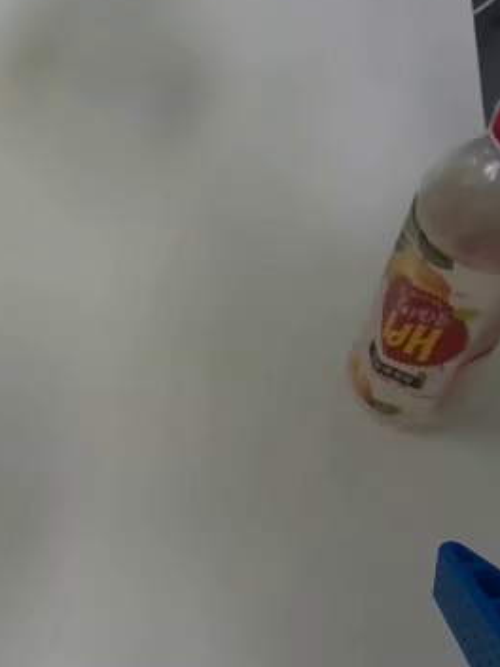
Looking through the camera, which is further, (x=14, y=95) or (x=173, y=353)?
(x=14, y=95)

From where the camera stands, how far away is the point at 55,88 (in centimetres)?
58.8

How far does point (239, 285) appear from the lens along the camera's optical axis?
0.49 metres

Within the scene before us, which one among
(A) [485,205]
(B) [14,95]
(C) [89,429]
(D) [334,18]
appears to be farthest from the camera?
(D) [334,18]

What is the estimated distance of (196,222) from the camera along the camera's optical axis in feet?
1.70

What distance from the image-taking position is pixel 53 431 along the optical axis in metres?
0.41

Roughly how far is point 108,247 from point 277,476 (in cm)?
19.5

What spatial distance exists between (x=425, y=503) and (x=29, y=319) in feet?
0.84

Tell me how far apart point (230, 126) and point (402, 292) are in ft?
0.88

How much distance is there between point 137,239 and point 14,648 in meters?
0.27

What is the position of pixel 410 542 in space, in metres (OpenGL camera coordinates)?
(0.083, -0.110, -0.399)

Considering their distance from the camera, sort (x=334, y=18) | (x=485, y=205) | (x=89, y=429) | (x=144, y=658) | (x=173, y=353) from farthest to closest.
(x=334, y=18), (x=173, y=353), (x=89, y=429), (x=144, y=658), (x=485, y=205)

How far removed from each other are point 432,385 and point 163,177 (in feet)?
0.83

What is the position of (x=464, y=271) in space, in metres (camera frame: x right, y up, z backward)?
(0.091, 0.026, -0.331)

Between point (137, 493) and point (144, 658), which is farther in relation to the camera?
point (137, 493)

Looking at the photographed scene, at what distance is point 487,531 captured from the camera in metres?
0.41

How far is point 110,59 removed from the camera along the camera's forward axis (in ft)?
2.02

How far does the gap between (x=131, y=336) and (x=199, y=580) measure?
6.15 inches

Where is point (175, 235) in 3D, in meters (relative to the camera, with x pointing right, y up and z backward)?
(-0.052, 0.067, -0.509)

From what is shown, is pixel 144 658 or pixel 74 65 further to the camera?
pixel 74 65

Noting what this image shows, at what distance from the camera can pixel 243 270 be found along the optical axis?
0.50 m

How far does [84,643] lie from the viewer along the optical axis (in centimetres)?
35.0

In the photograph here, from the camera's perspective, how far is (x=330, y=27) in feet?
2.18
